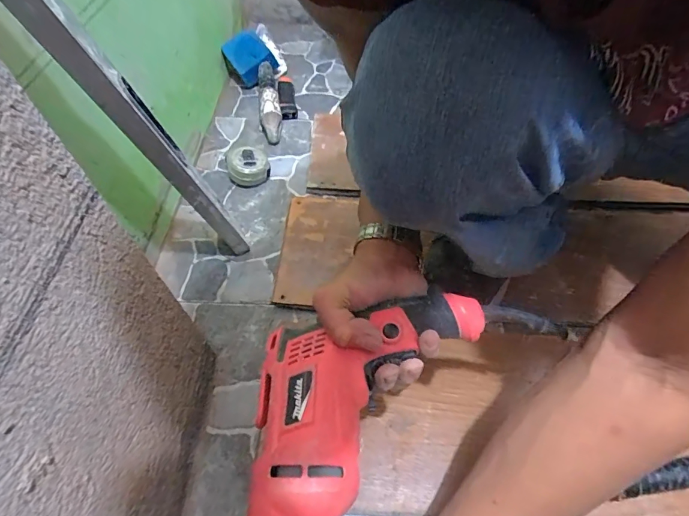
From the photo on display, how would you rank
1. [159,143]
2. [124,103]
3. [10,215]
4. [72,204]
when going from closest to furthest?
[10,215]
[72,204]
[124,103]
[159,143]

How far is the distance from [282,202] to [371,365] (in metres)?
0.382

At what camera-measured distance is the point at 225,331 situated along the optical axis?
516 mm

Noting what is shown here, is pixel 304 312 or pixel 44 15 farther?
pixel 304 312

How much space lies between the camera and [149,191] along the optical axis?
0.546m

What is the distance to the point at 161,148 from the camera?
0.387 metres

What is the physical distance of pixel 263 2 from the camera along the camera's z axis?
0.929m

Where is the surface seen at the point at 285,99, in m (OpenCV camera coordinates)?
(-0.113, -0.305, 0.780)

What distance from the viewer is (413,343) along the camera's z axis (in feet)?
1.059

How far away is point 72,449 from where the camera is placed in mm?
249

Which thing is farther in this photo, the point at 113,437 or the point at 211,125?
the point at 211,125

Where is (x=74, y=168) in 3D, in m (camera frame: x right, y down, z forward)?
(-0.169, -0.056, 0.253)

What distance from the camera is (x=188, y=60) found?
670 mm

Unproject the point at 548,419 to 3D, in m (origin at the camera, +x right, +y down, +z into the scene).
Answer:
(0.145, 0.115, 0.287)

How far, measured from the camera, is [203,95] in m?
0.724

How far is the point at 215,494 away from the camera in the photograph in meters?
0.404

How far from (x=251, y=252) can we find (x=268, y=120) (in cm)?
26.7

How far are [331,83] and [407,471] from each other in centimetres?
72.7

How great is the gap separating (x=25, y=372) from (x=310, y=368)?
170 millimetres

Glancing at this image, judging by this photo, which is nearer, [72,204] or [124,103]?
[72,204]

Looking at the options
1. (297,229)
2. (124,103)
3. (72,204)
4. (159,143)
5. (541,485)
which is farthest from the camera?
(297,229)

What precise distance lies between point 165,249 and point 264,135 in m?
0.282

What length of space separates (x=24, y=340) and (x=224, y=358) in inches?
11.25
